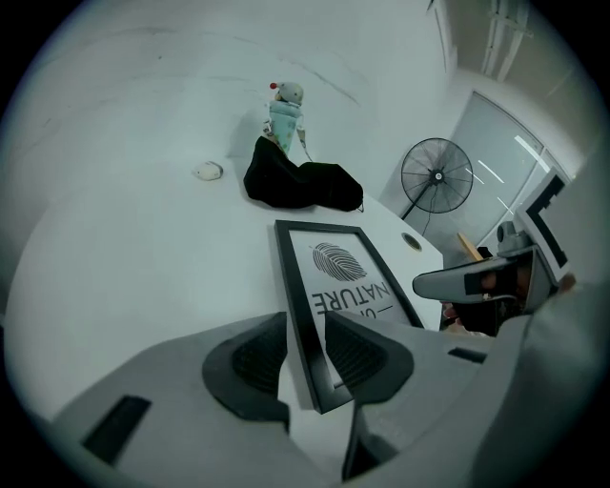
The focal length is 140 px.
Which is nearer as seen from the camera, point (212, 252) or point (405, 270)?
point (212, 252)

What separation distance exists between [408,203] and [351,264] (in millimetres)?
2037

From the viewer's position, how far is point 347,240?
223 millimetres

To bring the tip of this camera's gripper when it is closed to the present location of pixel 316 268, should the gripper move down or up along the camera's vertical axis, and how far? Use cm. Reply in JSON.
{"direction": "up", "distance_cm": 2.3}

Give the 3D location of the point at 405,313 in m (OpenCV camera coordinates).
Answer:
(0.129, 0.092, 0.154)

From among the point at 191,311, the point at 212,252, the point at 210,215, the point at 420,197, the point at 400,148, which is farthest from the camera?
the point at 420,197

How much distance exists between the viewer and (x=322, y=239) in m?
0.205

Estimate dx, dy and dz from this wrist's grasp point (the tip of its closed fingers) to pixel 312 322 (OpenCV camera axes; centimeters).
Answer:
(-0.2, 1.6, 0.6)

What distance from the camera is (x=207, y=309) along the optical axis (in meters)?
0.102

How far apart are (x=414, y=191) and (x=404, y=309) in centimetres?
171.8

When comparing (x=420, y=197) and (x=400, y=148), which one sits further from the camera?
(x=420, y=197)

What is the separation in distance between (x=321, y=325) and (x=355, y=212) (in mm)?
276

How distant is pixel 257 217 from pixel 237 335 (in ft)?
0.545

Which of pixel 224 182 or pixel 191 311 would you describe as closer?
pixel 191 311

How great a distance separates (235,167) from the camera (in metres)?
0.313

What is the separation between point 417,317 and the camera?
151 millimetres

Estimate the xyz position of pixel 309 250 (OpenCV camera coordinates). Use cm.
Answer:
(0.4, 1.0, 18.2)

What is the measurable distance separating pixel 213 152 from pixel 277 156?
0.203m

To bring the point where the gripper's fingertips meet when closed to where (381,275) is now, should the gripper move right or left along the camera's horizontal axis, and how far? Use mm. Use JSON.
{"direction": "right", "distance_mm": 100}

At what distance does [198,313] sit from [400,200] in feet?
7.197

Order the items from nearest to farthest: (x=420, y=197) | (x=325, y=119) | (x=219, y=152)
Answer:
(x=219, y=152) < (x=325, y=119) < (x=420, y=197)

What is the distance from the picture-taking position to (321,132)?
0.483 metres

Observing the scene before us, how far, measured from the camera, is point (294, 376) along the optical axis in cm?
8.7

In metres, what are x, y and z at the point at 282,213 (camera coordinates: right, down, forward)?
(-0.038, -0.047, 0.231)

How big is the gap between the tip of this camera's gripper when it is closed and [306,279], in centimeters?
4.3

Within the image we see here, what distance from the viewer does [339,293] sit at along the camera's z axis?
0.496ft

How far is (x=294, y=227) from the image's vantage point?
7.79 inches
